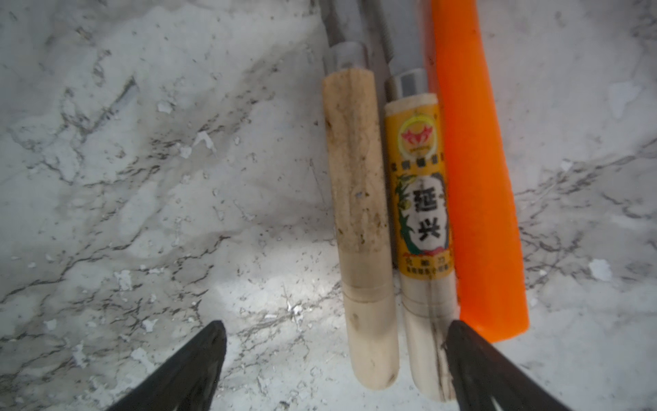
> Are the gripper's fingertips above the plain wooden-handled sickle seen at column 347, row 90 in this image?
No.
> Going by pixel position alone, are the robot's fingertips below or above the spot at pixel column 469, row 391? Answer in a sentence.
In the camera image, the robot's fingertips are above the spot at pixel column 469, row 391.
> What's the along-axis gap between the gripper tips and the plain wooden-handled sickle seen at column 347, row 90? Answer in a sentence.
The fingertips would draw even with the plain wooden-handled sickle seen at column 347, row 90 after a forward move of 29 mm.
